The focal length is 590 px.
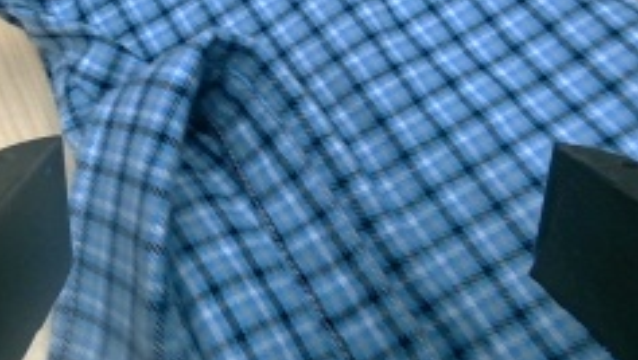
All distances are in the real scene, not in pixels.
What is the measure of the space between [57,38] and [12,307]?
0.096 m

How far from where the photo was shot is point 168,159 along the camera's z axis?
0.116m

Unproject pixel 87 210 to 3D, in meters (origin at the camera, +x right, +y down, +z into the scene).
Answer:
(-0.053, 0.007, 0.129)

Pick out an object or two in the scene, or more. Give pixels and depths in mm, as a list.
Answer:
- cloth (246, 157): 137 mm

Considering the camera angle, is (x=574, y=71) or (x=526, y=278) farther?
(x=574, y=71)

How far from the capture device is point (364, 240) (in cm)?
12.8

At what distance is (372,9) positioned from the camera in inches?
6.30

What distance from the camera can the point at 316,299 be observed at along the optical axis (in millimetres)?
126

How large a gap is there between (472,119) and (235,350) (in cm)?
8.0

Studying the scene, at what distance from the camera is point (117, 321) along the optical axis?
11.9 centimetres

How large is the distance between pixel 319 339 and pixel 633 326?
2.34 inches

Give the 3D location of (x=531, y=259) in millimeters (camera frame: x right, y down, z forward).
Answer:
(46, 17, 136)

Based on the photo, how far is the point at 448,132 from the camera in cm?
14.8

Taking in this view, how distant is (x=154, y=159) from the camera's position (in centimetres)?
11.6

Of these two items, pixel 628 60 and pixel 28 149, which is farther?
pixel 628 60

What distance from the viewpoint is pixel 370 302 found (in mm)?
125

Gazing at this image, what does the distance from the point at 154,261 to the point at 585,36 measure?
0.402 ft

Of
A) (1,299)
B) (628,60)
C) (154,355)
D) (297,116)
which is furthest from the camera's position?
(628,60)
